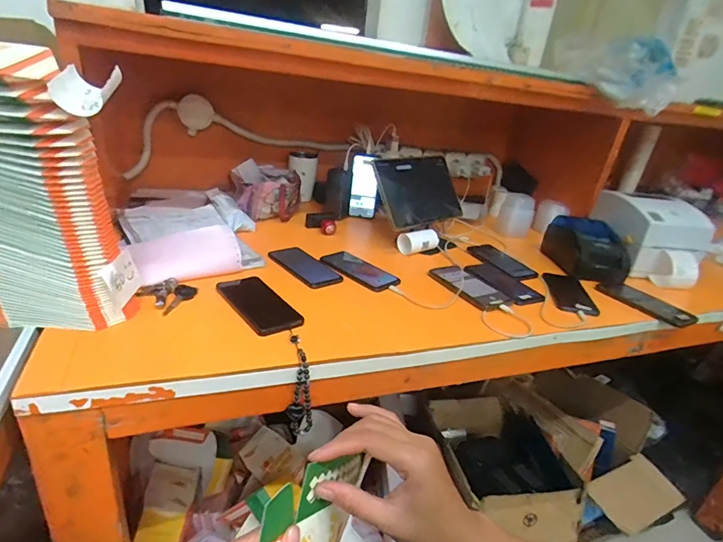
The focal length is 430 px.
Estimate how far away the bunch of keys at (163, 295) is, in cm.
66.4
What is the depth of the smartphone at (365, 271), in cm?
84.4
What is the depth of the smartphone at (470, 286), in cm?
83.8
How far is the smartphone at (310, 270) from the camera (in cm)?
83.6
